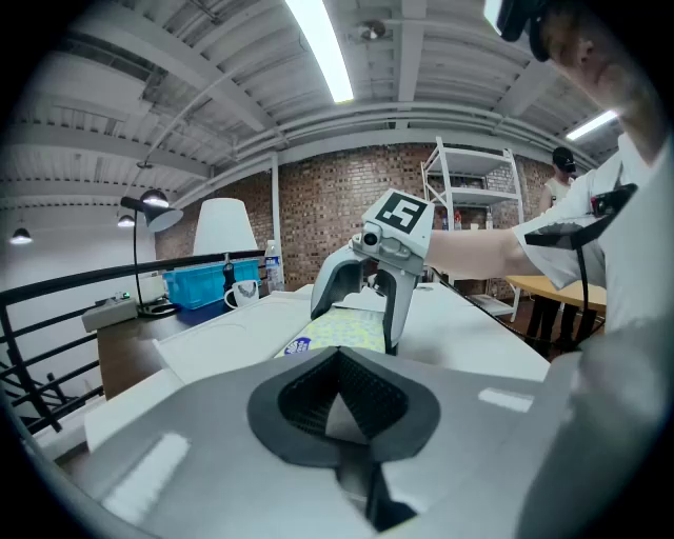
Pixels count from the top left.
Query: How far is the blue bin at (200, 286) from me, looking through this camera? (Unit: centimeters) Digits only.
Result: 48.1
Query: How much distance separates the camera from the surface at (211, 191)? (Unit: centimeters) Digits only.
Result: 252.8
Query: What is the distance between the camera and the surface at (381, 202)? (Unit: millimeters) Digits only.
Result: 198
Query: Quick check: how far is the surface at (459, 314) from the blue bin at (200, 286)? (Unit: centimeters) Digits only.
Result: 81.7
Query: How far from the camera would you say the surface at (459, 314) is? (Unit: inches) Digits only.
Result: 12.6
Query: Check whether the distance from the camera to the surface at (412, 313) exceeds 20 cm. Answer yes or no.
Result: yes
